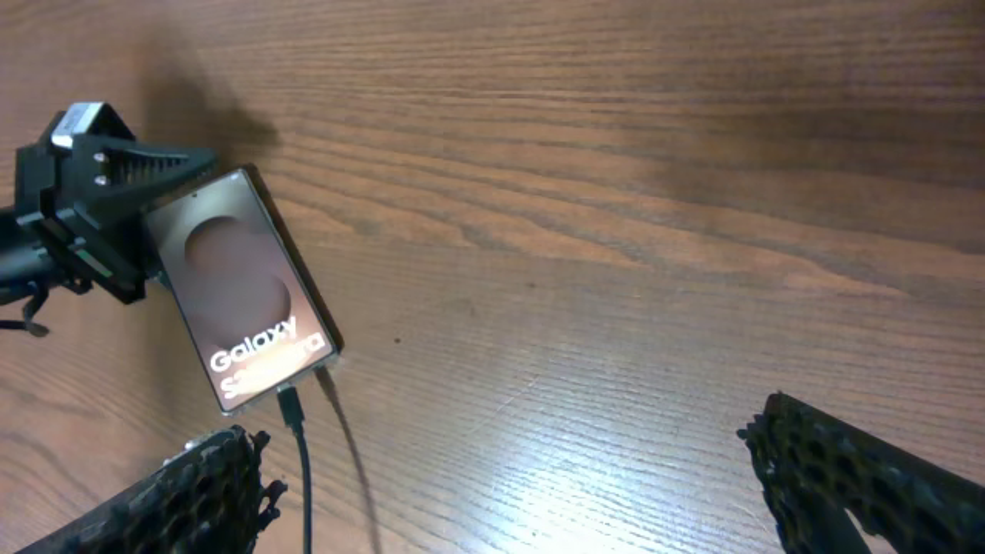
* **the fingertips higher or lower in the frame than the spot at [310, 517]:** Higher.
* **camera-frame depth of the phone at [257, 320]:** 33.3 centimetres.
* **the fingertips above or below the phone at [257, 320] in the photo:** Below.
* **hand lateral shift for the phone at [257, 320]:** 15.6 centimetres to the left.
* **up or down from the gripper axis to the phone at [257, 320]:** Down.
